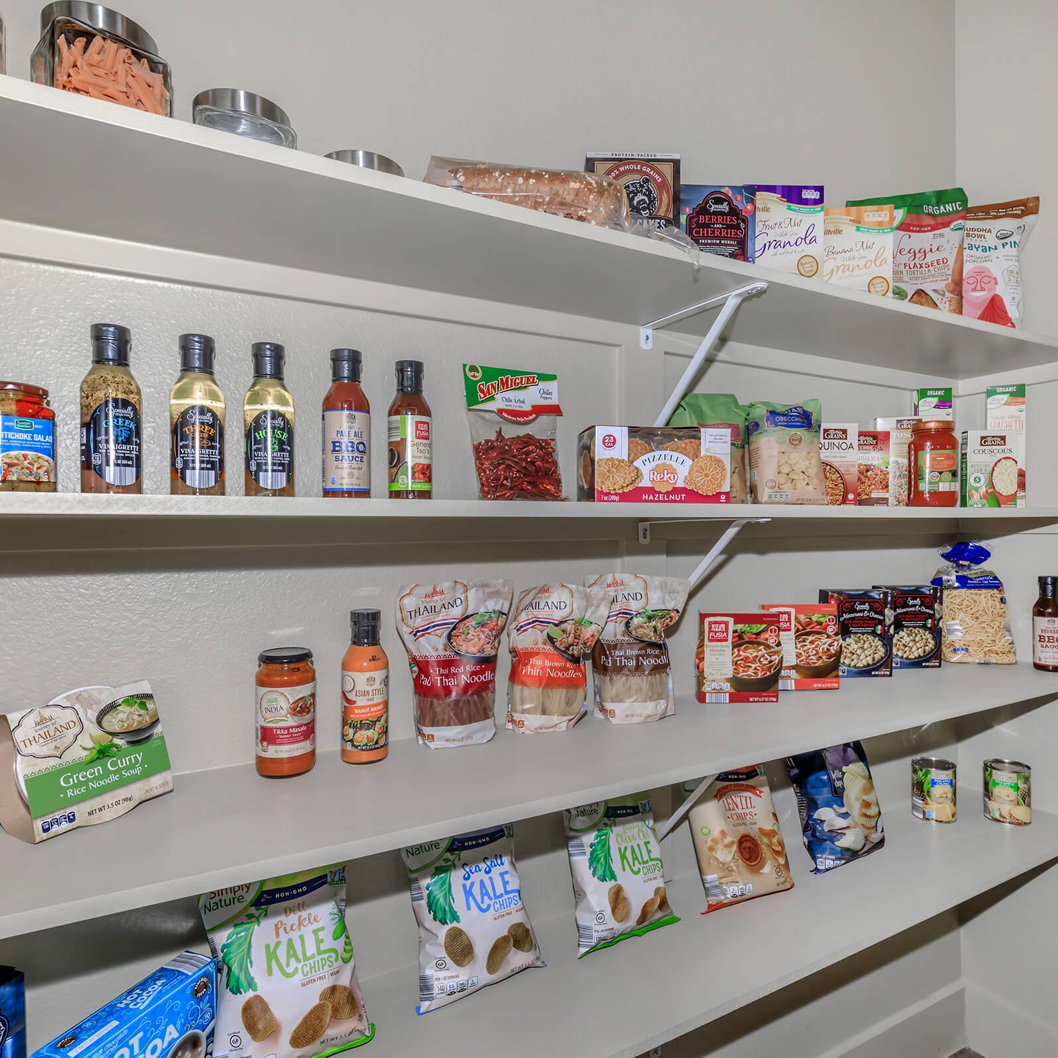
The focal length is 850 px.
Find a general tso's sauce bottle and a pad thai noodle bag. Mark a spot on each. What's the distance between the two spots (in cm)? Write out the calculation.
General tso's sauce bottle: pixel (365, 690), depth ≈ 107.6 cm
Pad thai noodle bag: pixel (454, 657), depth ≈ 115.5 cm
Offset in the image plane ≈ 11.0 cm
Depth offset = 115.5 - 107.6 = 7.9 cm
Total distance = √(offset in the image plane² + depth offset²) = √(11.0² + 7.9²) = 13.5 cm
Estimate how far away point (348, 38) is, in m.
1.178
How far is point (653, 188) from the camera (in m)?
1.249
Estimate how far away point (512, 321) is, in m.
1.280
